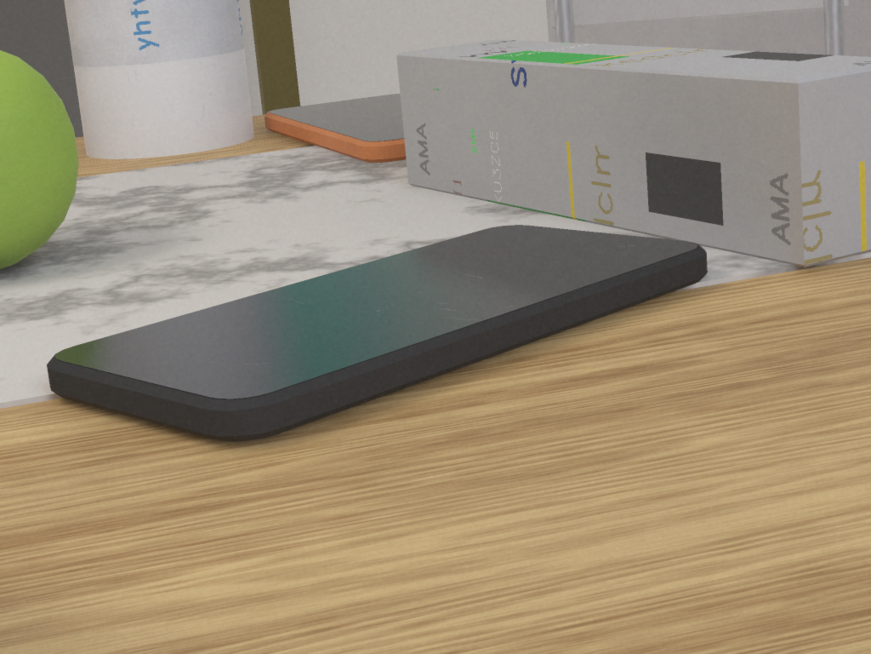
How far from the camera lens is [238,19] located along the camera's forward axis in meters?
0.730

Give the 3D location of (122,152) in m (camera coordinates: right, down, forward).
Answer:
(-0.136, -0.076, 0.715)

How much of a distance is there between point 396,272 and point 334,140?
272 mm

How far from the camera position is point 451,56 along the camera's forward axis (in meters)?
0.531

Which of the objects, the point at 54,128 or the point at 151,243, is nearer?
the point at 54,128

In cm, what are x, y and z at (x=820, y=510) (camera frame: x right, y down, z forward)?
(5.9, 2.8, 25.3)

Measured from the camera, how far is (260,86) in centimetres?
352.0

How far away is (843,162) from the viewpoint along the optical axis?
402 mm

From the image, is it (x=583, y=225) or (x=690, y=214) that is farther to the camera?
(x=583, y=225)

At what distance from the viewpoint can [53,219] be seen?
47.7cm

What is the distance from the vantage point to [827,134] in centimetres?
39.8

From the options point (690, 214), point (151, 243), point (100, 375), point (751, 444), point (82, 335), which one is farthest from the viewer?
point (151, 243)

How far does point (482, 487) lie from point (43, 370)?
0.448 feet

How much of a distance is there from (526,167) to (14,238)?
0.153m

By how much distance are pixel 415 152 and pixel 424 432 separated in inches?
10.53

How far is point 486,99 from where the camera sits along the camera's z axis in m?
0.516

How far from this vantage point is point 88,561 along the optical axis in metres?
0.259
